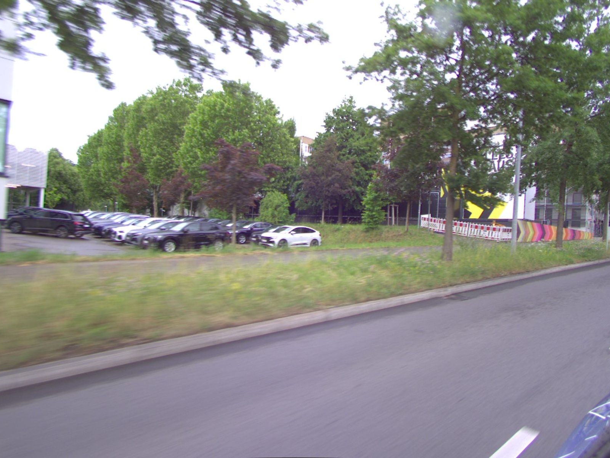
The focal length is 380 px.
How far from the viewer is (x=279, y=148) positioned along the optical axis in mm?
40976

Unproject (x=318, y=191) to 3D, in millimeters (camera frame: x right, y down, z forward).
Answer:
(1083, -2909, 30638)

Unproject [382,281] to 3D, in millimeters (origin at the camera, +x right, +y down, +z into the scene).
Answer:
(1658, 1083, 8182)

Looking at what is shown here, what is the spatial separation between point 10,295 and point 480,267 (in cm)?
1039

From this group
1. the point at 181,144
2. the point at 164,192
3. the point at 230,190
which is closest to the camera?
the point at 230,190

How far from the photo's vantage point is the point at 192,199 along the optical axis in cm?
1604

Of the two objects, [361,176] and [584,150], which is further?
[361,176]

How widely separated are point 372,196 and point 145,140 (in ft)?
118

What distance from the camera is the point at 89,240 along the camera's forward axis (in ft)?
77.8

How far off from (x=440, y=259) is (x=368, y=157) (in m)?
22.7

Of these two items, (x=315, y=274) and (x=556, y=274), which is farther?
(x=556, y=274)

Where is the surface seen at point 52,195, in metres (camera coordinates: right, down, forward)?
(-52.52, -6.72, 77.52)

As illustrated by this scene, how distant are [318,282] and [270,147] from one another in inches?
1303

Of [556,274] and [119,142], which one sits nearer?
[556,274]

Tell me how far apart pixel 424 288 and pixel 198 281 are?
15.5ft

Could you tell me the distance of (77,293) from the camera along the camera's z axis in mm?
5519

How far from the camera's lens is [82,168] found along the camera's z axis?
232 feet

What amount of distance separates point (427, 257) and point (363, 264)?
2.57 meters

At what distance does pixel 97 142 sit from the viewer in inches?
2748

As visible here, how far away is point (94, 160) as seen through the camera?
6677cm

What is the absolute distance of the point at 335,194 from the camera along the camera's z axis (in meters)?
34.2

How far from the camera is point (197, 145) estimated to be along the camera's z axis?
1528 inches

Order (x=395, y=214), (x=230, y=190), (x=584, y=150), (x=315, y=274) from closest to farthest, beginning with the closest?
(x=315, y=274) < (x=230, y=190) < (x=584, y=150) < (x=395, y=214)
